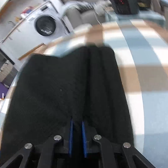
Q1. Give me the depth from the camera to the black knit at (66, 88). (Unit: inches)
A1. 6.2 inches

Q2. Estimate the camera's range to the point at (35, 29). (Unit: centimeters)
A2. 145.3 centimeters

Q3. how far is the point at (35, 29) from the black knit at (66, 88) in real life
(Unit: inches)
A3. 76.7 inches

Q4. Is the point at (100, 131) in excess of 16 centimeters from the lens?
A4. No

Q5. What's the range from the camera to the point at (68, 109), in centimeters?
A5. 13.3 centimeters

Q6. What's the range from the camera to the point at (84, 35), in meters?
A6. 0.311 meters

